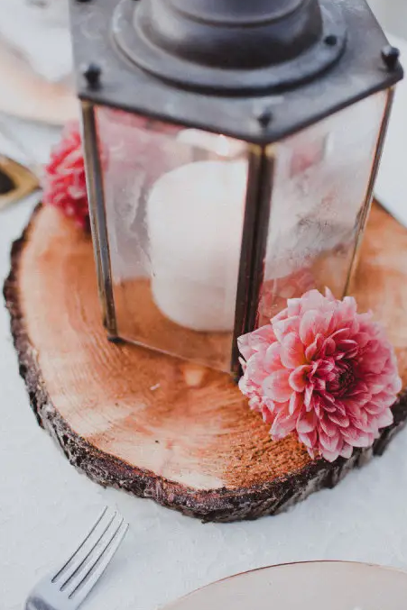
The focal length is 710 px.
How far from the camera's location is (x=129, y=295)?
0.59 metres

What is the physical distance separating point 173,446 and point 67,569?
11 cm

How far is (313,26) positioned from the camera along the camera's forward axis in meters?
0.45

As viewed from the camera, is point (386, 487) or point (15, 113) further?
point (15, 113)

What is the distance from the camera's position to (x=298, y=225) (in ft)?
1.63

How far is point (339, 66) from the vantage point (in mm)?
450

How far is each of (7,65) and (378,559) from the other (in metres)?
0.67

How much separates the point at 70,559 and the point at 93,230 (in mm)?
239

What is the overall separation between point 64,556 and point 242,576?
14cm

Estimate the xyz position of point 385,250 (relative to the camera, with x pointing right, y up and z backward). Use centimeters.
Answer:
(18, 5, -69)

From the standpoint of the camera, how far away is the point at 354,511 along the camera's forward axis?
56 centimetres

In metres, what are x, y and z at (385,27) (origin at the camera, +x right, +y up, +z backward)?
(0.42, 0.64, -1.60)

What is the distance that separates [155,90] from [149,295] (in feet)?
0.66

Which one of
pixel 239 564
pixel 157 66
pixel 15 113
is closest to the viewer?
pixel 157 66

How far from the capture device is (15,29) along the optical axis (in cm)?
83

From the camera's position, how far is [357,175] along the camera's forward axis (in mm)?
508

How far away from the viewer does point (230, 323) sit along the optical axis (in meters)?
0.57

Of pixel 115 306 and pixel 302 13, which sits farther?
pixel 115 306

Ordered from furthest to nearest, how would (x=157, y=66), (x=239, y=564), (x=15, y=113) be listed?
1. (x=15, y=113)
2. (x=239, y=564)
3. (x=157, y=66)

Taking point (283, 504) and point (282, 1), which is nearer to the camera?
point (282, 1)

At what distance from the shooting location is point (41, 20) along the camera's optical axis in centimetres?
84

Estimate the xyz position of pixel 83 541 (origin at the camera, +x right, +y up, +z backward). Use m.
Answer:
(-0.09, -0.17, -0.52)

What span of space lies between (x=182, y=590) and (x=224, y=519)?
0.06 meters
